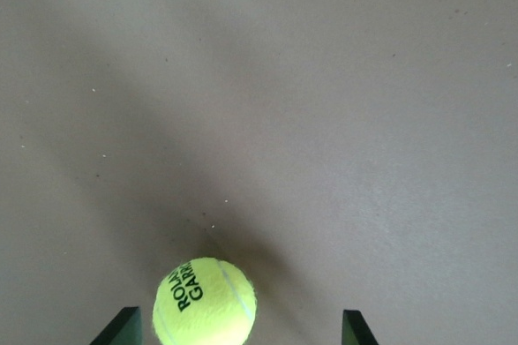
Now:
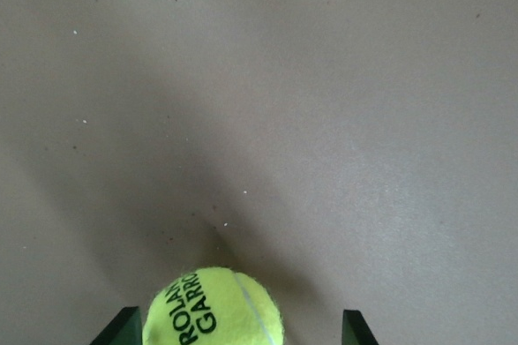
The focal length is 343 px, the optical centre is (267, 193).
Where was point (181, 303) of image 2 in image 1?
[178, 281]
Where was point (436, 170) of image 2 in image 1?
[371, 175]
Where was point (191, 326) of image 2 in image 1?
[186, 295]
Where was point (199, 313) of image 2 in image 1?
[191, 287]
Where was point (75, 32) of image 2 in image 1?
[93, 89]
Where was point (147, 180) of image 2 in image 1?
[153, 196]
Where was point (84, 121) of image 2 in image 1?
[103, 155]
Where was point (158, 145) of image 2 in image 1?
[159, 169]
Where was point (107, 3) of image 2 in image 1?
[116, 66]
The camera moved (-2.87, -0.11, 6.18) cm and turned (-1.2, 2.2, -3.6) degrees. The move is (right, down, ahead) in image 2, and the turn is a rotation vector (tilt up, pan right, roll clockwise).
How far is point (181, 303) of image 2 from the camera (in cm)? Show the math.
Same point in image 1: (178, 281)
Lens distortion: small
Without the rotation = (178, 281) rotated by (1.2, -2.2, 3.6) degrees = (159, 268)
Disparity in y = 268 − 303 = -35 px
Pixels from centre = 268 − 193 = 75 px
Depth = (focal length × move down − pixels from centre × move ahead) ÷ disparity = (343 × (-0.11) − 75 × 6.18) ÷ (-35) = (-37.73 − 463.5) ÷ (-35) = -501.23 ÷ (-35) = 14.3 cm
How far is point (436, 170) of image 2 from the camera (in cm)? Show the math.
Same point in image 1: (371, 175)
Lens distortion: small
Without the rotation = (371, 175) rotated by (1.2, -2.2, 3.6) degrees = (358, 174)
Disparity in x = 358 − 436 = -78 px
Pixels from centre = 358 − 267 = 91 px
Depth = (focal length × move right − pixels from centre × move ahead) ÷ disparity = (343 × (-2.87) − 91 × 6.18) ÷ (-78) = (-984.41 − 562.38) ÷ (-78) = -1546.79 ÷ (-78) = 19.8 cm
